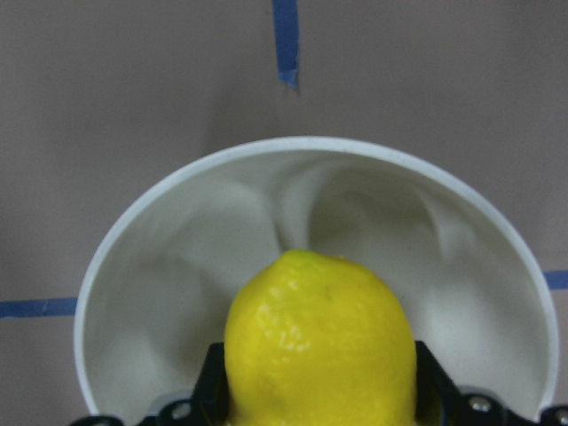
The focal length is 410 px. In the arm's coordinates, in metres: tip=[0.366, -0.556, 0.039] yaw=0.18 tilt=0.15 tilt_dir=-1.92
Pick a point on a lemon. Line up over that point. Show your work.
Lemon: pixel (320, 352)
Where the gripper would land: (316, 362)
Offset right in the image: about 0.002 m
Offset up in the image: about 0.022 m
Image right, in the arm's axes = (cos(yaw), sin(yaw)) = (cos(0.18), sin(0.18)) = (0.984, 0.179)
Image up, in the arm's axes = (-sin(yaw), cos(yaw)) = (-0.179, 0.984)
Move = offset right * image right + offset up * image up = 0.002 * (0.984, 0.179) + 0.022 * (-0.179, 0.984) = (-0.002, 0.022) m
Target = tip + move = (0.366, -0.556) + (-0.002, 0.022) = (0.364, -0.534) m
Length of the move = sqrt((-0.002)^2 + 0.022^2) = 0.022 m
Lined up to begin with (within 0.02 m)? 0.022 >= 0.02, so no
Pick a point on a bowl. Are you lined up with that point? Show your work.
Bowl: pixel (169, 270)
Where the gripper would land: (316, 362)
Offset right in the image: about -0.066 m
Offset up in the image: about 0.028 m
Image right, in the arm's axes = (cos(yaw), sin(yaw)) = (cos(0.18), sin(0.18)) = (0.984, 0.179)
Image up, in the arm's axes = (-sin(yaw), cos(yaw)) = (-0.179, 0.984)
Move = offset right * image right + offset up * image up = -0.066 * (0.984, 0.179) + 0.028 * (-0.179, 0.984) = (-0.070, 0.016) m
Target = tip + move = (0.366, -0.556) + (-0.070, 0.016) = (0.296, -0.540) m
Length of the move = sqrt((-0.070)^2 + 0.016^2) = 0.072 m
Lined up (within 0.02 m)? 0.072 >= 0.02, so no
